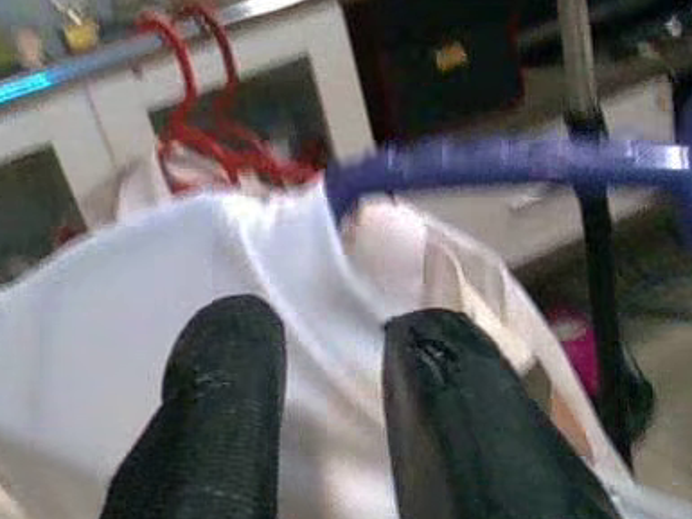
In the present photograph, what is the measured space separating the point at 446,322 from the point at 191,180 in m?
0.407

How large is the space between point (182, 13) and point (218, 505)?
438 mm

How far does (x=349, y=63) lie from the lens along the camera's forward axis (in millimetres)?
1042

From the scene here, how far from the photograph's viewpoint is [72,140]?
2.969ft

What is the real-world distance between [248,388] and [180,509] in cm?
1.6

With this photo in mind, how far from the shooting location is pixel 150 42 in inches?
17.41

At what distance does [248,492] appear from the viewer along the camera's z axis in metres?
0.061

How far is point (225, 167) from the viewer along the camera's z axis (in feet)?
1.504

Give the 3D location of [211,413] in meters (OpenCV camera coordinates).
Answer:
(-0.013, 0.015, 0.068)

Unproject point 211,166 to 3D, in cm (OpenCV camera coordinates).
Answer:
(-8.7, -5.9, 46.8)

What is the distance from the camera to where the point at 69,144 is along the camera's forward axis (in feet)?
2.963

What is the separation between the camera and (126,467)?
66 millimetres

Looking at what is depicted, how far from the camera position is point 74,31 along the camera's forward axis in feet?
3.899

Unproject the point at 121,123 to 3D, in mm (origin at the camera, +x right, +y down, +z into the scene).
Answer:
(-288, -175, 926)

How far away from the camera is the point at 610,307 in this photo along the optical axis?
75.4cm
